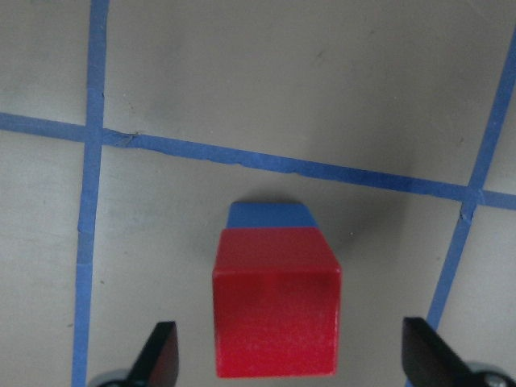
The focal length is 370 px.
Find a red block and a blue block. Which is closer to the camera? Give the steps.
Red block: at (276, 302), depth: about 14.4 cm
Blue block: at (269, 214), depth: about 21.4 cm
Comparison: 14.4 < 21.4
Closer: red block
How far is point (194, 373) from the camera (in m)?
0.266
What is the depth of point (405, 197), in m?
0.238
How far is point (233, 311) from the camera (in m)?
0.144
